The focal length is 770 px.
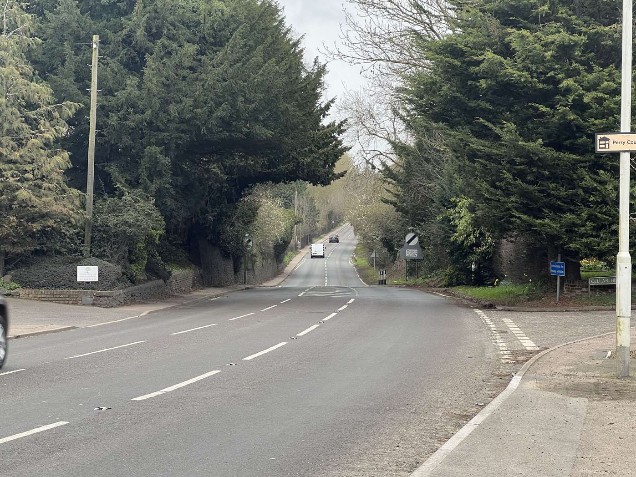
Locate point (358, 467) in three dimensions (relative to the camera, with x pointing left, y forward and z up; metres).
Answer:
(-0.34, 6.44, -1.93)

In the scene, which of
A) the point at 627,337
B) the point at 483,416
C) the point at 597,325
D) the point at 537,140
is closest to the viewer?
the point at 483,416

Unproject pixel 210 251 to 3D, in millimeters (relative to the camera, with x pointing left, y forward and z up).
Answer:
(6324, 44916, -787)

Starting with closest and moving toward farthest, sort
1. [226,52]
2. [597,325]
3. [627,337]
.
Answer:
[627,337]
[597,325]
[226,52]

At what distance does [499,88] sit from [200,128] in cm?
1156

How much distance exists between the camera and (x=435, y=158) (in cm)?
4368

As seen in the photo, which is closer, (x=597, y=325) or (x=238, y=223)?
(x=597, y=325)

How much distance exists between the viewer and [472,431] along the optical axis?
24.9 feet

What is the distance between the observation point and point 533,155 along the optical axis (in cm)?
2340

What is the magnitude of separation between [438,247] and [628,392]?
38.5m

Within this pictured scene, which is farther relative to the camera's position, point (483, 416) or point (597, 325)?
point (597, 325)

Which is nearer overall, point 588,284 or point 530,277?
point 588,284

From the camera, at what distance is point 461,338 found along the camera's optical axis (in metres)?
17.1

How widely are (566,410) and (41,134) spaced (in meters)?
21.6

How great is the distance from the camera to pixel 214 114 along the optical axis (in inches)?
1126

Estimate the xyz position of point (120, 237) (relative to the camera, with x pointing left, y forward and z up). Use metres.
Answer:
(7.12, 27.64, 0.04)

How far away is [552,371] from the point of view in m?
11.8

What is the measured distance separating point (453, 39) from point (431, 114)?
124 inches

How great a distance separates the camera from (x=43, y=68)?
30.2 meters

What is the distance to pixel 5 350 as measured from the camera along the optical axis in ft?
38.1

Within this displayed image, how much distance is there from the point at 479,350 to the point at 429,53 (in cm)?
1358

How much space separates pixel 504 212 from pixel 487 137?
110 inches

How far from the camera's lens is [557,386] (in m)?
10.4
